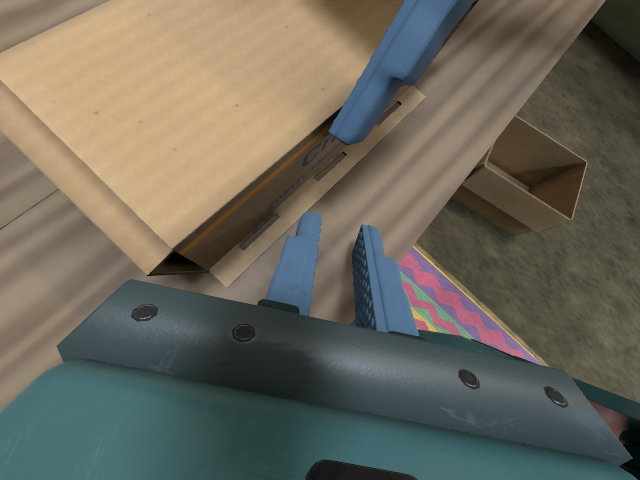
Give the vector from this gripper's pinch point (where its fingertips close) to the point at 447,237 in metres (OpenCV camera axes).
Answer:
(0.518, -0.007, 0.981)

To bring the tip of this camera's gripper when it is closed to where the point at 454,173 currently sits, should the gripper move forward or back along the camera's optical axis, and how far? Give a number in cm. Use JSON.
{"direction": "forward", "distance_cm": 5.1}

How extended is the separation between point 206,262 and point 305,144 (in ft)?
0.245

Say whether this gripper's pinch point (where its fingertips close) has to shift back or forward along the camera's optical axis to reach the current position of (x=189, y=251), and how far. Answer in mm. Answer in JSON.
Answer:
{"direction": "back", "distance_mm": 47}

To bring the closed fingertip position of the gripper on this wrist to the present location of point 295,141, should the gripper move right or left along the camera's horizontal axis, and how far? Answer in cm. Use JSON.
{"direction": "left", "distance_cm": 2.0}

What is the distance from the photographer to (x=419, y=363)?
6.1 centimetres

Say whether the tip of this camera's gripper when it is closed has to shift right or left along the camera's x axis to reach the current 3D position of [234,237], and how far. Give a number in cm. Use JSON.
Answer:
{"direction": "left", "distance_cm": 5.4}

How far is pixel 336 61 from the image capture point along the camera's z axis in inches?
4.84

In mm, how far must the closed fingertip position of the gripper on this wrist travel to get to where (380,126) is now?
98

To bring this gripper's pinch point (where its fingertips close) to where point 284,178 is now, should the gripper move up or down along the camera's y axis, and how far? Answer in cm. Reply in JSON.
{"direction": "up", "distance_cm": 2.6}

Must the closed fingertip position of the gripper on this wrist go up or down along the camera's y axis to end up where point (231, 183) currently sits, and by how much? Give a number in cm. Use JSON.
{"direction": "up", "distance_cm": 1.8}

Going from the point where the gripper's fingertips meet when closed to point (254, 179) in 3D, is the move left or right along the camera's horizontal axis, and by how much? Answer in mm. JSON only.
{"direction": "left", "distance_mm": 34}

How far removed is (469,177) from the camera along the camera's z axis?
1017 millimetres

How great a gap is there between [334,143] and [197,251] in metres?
0.095

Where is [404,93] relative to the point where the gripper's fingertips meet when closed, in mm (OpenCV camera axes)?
(55, -109, 57)

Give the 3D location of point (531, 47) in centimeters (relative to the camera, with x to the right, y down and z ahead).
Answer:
(19.5, -17.8, 25.2)

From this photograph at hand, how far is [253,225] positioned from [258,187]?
0.046 m

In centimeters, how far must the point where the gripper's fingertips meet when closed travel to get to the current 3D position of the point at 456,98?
16.5

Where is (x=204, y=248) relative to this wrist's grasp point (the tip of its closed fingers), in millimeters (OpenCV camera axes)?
(-59, 7, -35)

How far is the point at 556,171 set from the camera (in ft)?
3.730
